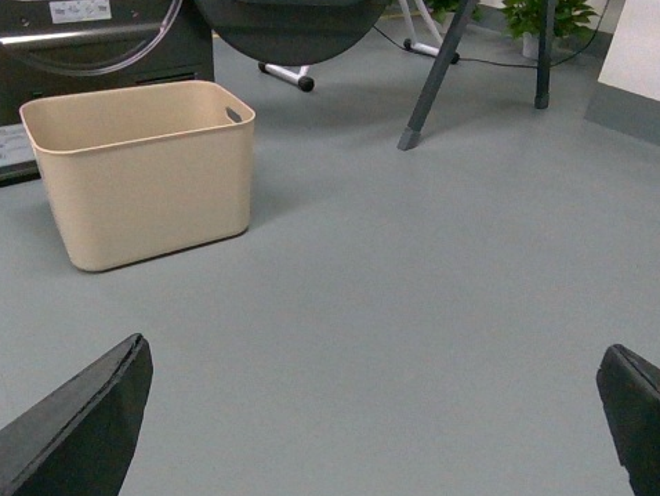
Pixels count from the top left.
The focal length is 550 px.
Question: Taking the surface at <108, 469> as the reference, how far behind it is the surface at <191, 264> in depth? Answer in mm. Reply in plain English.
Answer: Measured from the camera, the surface at <191, 264> sits behind the surface at <108, 469> by 943 millimeters.

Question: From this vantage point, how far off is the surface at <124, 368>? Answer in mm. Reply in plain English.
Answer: The photo places the surface at <124, 368> at a depth of 88 millimeters.

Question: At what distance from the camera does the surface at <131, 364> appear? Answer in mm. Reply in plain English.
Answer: The surface at <131, 364> sits 90 millimeters from the camera.

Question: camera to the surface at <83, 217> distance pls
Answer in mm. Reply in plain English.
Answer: The surface at <83, 217> appears at a camera distance of 923 millimeters.

